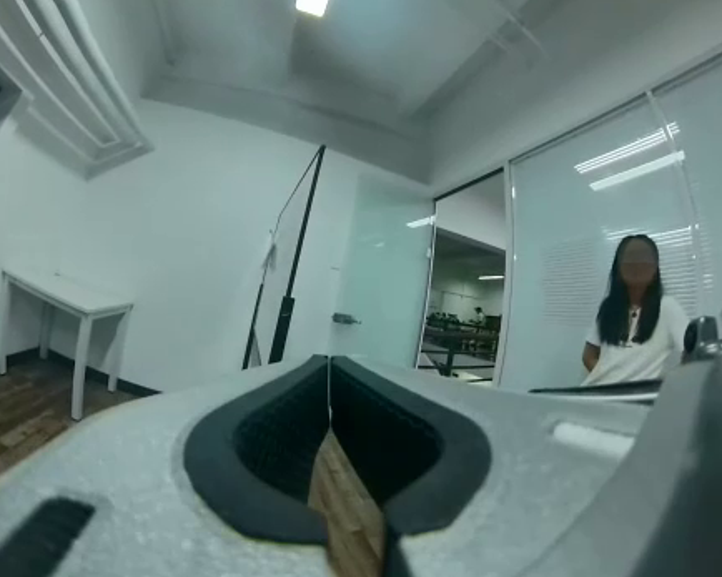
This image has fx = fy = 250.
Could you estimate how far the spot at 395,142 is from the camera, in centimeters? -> 254.7 centimeters.
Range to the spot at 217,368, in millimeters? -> 1820 millimeters.
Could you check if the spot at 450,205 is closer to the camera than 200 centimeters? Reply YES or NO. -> NO.
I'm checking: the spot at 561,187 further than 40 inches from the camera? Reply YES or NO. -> YES.
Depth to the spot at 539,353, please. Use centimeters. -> 140.6 centimeters.
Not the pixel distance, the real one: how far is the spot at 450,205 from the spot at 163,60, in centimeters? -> 366.0 centimeters.
